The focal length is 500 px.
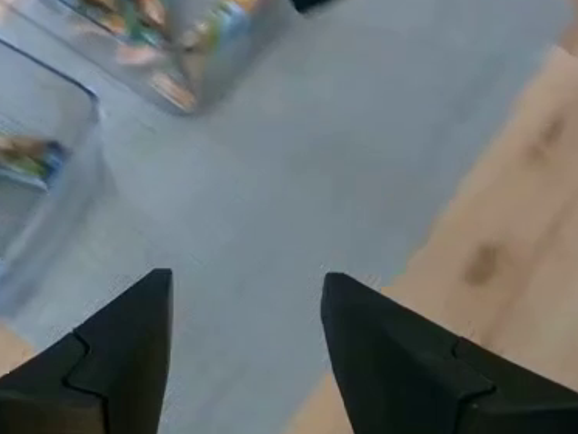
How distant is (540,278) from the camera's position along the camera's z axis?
1.306ft

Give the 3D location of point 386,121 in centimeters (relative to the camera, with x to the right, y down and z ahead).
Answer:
(7.4, -7.4, 40.5)

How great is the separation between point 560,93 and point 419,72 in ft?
0.389

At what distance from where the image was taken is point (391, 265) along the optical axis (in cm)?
37.7

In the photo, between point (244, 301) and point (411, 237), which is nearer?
point (244, 301)

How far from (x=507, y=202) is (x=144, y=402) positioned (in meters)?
0.384

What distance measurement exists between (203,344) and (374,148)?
0.195 metres

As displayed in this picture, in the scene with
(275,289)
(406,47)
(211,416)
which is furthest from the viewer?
(406,47)

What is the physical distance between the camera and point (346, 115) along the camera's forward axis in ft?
1.311

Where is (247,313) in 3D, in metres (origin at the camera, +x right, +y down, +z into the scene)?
(-0.030, 0.067, 0.347)

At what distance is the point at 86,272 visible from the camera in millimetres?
330

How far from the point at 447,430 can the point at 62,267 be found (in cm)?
31.4

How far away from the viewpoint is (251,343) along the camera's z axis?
1.124 ft

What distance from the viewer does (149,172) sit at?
356 mm

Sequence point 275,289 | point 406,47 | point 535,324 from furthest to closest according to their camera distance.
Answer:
1. point 406,47
2. point 535,324
3. point 275,289

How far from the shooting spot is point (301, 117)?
1.285 feet

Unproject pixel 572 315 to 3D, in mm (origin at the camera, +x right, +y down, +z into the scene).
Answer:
(202, 71, 396)

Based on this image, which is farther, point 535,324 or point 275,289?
point 535,324

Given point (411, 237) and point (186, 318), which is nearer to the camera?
point (186, 318)

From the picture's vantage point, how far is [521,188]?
0.414 metres

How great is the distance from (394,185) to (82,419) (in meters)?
0.362

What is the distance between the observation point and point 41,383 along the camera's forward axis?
0.057 meters

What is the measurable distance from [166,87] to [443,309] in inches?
10.20
